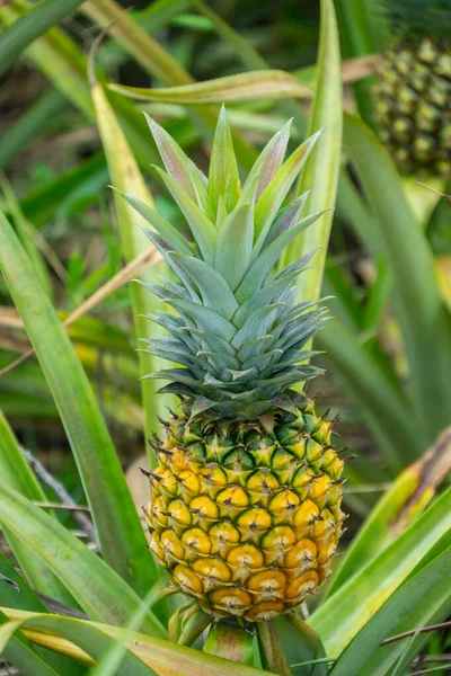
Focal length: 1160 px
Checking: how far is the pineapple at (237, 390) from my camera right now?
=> 71.2 cm
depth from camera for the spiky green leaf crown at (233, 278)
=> 70.0 cm
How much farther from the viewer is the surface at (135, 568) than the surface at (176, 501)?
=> 11.8 cm
